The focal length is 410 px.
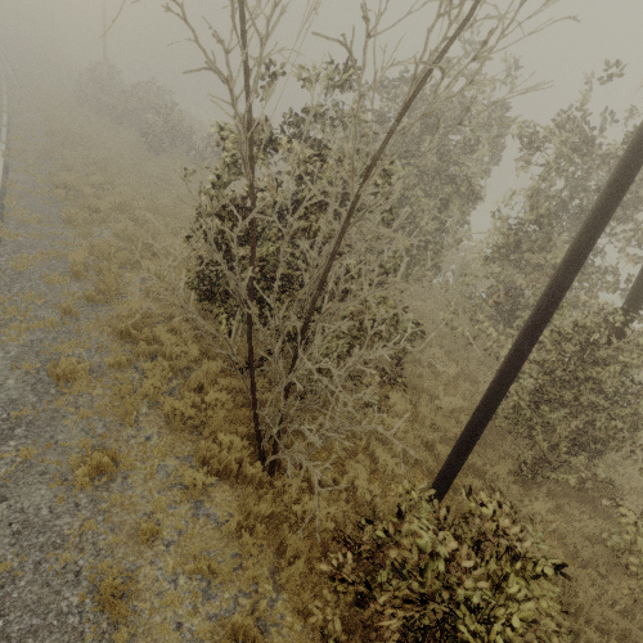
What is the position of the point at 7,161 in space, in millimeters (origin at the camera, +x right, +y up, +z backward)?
(-13047, 6648, -17894)

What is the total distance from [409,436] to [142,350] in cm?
575

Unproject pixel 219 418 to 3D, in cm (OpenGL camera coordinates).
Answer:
(-175, -169, -718)

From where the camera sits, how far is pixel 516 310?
10.4m

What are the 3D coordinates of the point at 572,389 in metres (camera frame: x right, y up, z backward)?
(4.69, -1.26, -7.43)

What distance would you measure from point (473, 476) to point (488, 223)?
28.9 metres

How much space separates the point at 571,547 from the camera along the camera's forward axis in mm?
6520

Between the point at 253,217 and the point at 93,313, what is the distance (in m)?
6.27

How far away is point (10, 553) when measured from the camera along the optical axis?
5.15m

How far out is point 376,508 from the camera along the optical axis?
6676 mm

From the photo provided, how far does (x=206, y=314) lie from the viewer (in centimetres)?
1070

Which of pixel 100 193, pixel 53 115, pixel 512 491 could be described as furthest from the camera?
pixel 53 115

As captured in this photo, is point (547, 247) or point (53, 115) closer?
point (547, 247)

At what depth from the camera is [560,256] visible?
8.65 metres

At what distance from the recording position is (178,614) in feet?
16.1

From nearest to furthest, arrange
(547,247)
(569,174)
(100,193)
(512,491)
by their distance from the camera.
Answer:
(512,491), (569,174), (547,247), (100,193)

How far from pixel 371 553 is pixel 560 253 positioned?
725 centimetres

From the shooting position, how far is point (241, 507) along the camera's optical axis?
633cm

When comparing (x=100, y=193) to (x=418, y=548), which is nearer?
(x=418, y=548)

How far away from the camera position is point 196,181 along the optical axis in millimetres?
21997

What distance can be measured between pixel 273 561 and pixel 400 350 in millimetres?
5007
